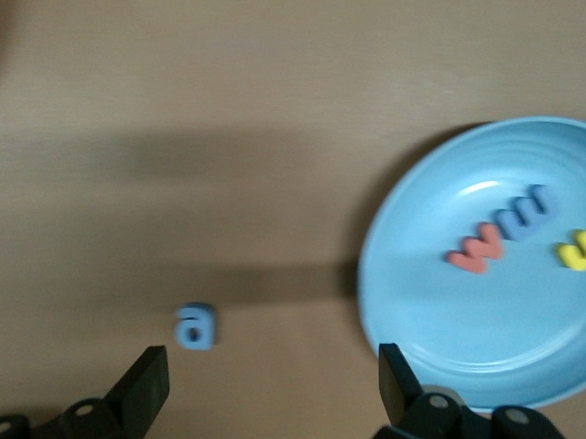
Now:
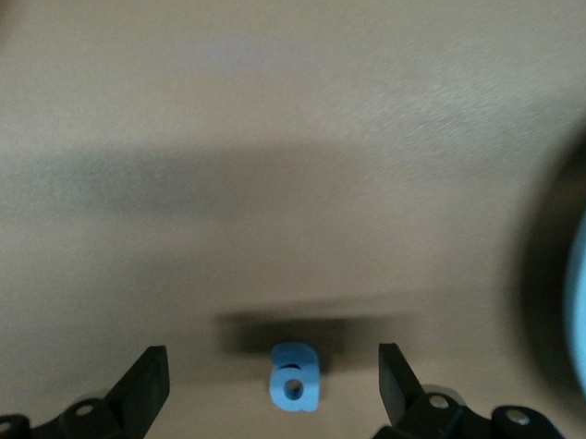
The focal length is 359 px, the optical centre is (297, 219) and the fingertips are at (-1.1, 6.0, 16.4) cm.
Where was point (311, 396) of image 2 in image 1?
[206, 339]
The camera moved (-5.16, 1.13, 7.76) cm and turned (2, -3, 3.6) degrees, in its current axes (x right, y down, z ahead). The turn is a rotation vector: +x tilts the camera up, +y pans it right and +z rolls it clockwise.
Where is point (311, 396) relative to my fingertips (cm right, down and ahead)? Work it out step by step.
In image 1: (206, 339)
Lens distortion: small
Without the rotation = (206, 339) rotated by (-2, 3, -3.6) degrees = (233, 357)
Disparity in x = 233 - 311 = -78 px
Pixels from centre = 233 - 297 = -64 px
Depth = (focal length * move right - pixels from centre * move ahead) / disparity = (359 * (-5.16) - (-64) * 7.76) / (-78) = (-1852.44 - (-496.64)) / (-78) = -1355.8 / (-78) = 17.4 cm
Right of the camera = (x - centre x) * depth / focal length = (311 - 297) * 17.4 / 359 = 0.7 cm
Down from the camera = (y - centre y) * depth / focal length = (396 - 219) * 17.4 / 359 = 8.6 cm
From the fingertips = (right, down, depth) - fingertips = (0.7, 8.6, 17.4) - (-1.1, 6.0, 16.4) = (1.8, 2.6, 1.0) cm
Would closing now pinch that exact spot? no
